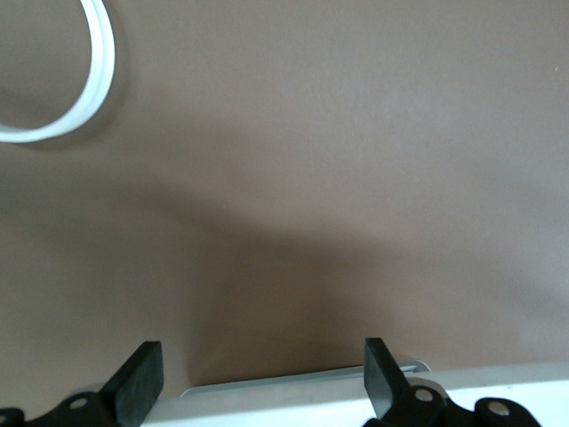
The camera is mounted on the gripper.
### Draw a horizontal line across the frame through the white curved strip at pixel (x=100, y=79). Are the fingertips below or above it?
Below.

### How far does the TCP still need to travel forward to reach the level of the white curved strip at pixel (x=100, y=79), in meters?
0.122 meters.

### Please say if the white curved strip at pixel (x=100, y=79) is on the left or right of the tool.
Left.

